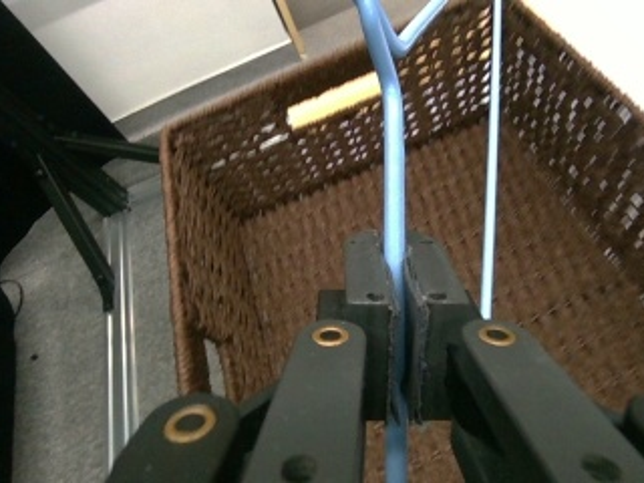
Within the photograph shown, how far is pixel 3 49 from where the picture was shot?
932mm

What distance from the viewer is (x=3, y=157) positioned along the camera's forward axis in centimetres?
107.9

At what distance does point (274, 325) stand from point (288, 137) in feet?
0.476

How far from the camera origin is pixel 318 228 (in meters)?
0.367

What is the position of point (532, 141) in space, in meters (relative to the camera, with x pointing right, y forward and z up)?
(0.165, 0.332, 0.078)

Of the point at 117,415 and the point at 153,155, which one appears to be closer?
the point at 117,415

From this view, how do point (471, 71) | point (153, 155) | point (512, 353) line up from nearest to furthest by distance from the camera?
point (512, 353) < point (471, 71) < point (153, 155)

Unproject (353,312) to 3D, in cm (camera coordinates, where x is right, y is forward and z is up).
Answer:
(0.6, 7.7, -1.3)

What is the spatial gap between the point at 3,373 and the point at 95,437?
1.010 feet

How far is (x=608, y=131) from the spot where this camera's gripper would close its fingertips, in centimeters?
20.2

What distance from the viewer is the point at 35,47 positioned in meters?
0.971

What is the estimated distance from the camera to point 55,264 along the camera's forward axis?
1257mm

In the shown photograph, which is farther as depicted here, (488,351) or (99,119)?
(99,119)

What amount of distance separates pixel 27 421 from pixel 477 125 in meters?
1.167

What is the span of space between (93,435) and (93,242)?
1.517ft

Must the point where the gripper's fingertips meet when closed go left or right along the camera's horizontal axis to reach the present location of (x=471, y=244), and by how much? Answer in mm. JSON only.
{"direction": "right", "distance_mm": 97}

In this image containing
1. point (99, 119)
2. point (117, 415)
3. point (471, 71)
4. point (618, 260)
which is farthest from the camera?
point (99, 119)

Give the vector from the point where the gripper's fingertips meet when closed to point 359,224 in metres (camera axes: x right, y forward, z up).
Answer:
(0.015, 0.246, 0.020)

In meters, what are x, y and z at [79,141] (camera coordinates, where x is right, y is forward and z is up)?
(-0.609, 1.120, 0.251)

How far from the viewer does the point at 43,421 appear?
1.019 m

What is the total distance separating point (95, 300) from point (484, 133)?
3.606ft

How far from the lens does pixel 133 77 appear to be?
4.236ft

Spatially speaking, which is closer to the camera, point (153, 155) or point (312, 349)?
point (312, 349)

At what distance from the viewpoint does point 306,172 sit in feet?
1.228

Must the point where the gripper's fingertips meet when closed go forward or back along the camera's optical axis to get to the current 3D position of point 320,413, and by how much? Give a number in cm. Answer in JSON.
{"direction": "back", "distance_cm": 5.7}

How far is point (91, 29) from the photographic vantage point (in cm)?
115.8

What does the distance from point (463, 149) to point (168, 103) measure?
1.237m
